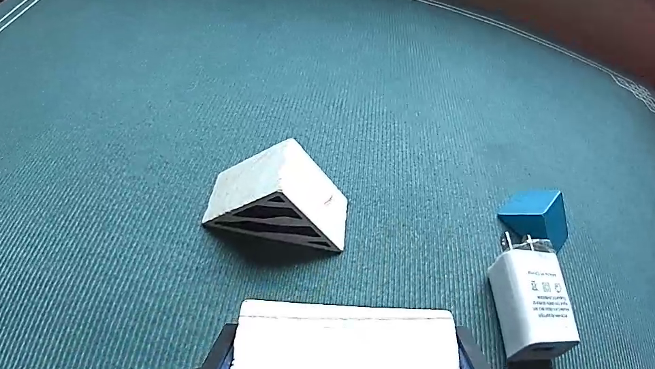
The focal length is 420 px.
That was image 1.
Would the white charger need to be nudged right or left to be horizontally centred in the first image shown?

Left

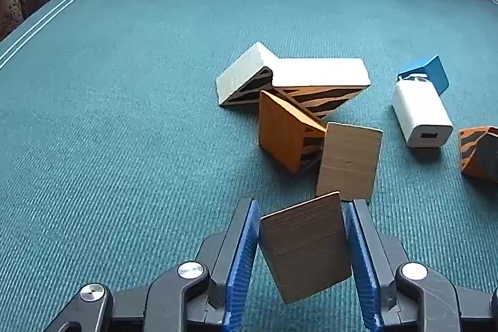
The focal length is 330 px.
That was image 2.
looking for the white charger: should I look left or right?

Right

